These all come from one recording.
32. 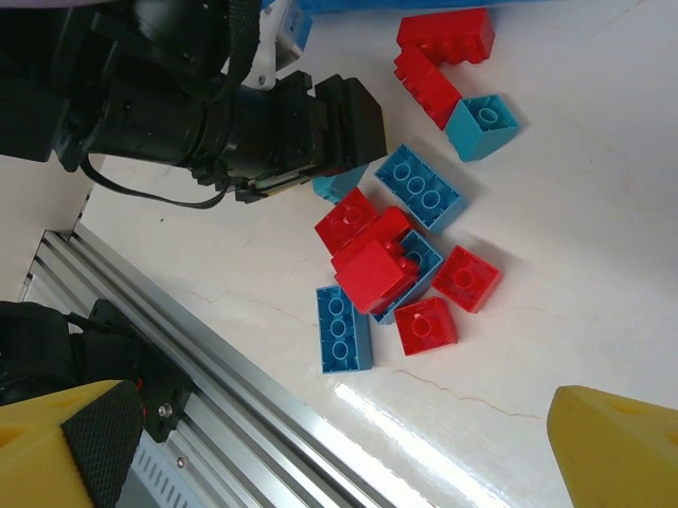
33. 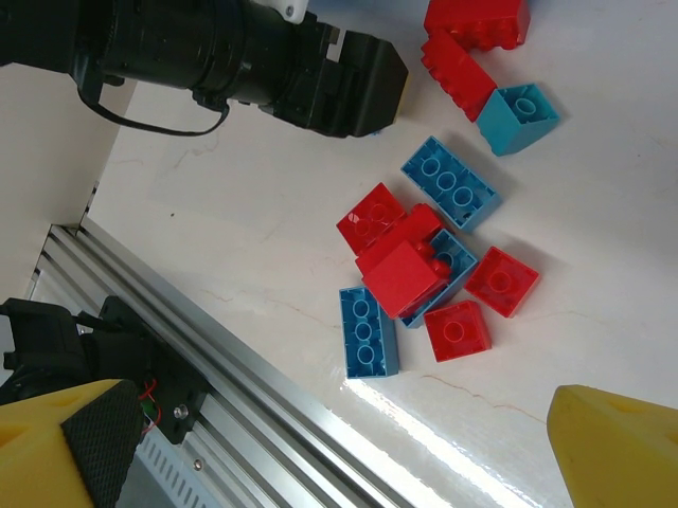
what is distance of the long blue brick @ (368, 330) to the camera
Around 300 mm
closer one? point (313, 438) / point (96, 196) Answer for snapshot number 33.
Point (313, 438)
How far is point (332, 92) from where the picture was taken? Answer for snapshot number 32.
Around 266 mm
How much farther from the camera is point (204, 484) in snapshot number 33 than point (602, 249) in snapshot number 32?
132 mm
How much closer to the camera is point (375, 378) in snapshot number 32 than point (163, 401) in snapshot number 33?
102 mm
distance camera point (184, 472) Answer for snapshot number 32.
Around 389 mm
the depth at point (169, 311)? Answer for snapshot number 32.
Around 448 mm
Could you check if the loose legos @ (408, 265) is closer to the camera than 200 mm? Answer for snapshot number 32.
Nope
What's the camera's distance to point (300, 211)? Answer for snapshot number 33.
Around 366 mm
